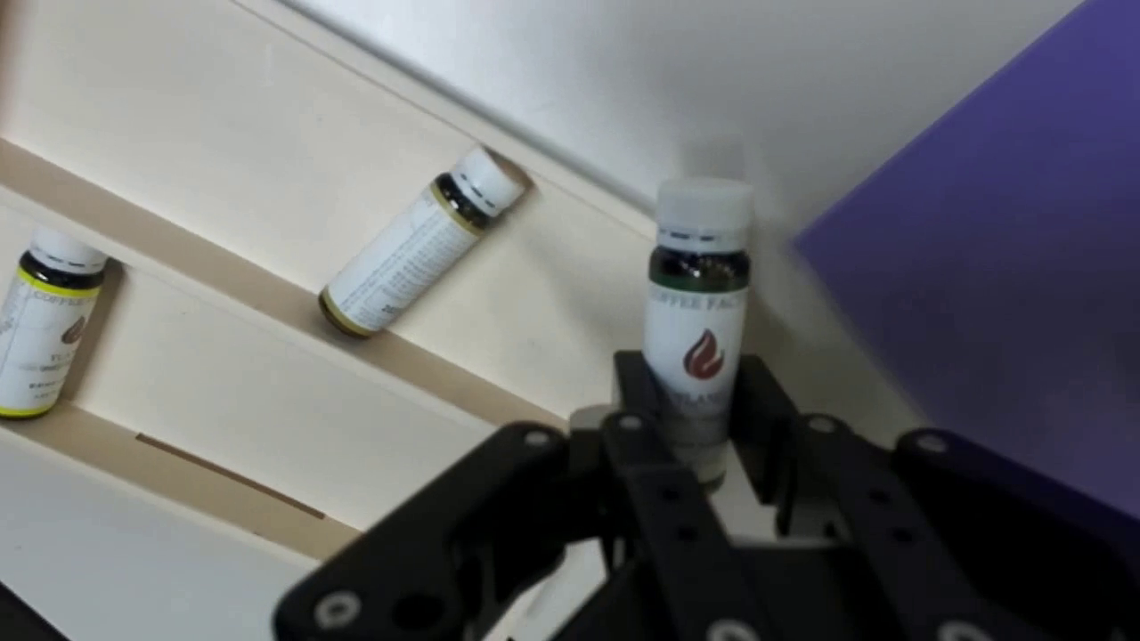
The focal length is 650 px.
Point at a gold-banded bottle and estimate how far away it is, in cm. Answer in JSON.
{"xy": [404, 244], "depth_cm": 21.0}
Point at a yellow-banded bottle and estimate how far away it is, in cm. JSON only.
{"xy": [44, 328], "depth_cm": 22.5}
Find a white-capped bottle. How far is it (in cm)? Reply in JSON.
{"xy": [699, 328], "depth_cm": 15.0}
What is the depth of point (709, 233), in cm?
14.5
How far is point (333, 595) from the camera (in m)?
0.083
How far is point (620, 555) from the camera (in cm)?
10.8
